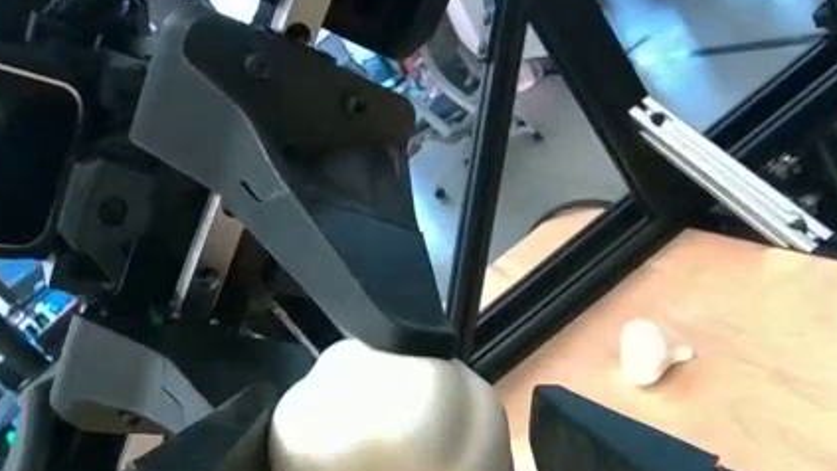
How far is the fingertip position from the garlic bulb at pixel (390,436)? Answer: 0.024 meters
